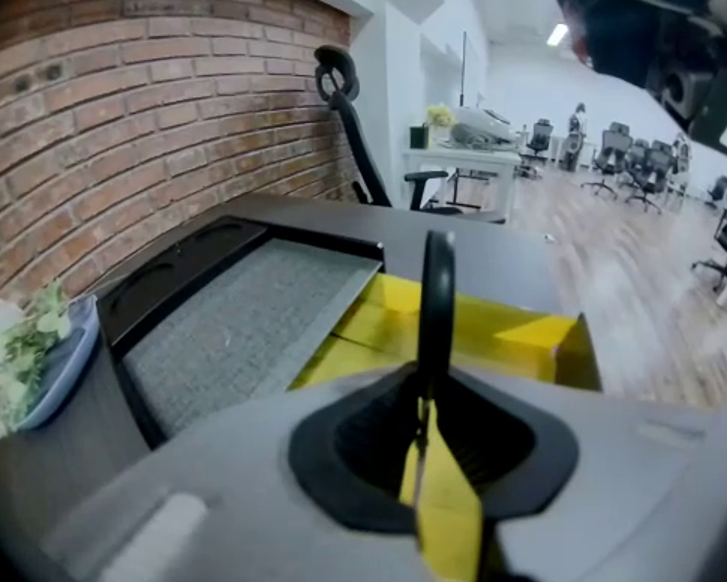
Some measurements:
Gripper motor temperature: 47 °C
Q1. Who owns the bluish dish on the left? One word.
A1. Unknown

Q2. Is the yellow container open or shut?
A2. Open at the top

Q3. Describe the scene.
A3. A gripper is over a dark table beside a brick wall, with a yellow open-topped container, a black-edged grey tray and a bluish dish holding something leafy. Behind it is a bright room with a wood-look floor, a white table and several black office chairs.

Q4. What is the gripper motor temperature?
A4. 47 °C

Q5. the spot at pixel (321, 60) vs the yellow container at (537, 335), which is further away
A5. the spot at pixel (321, 60)

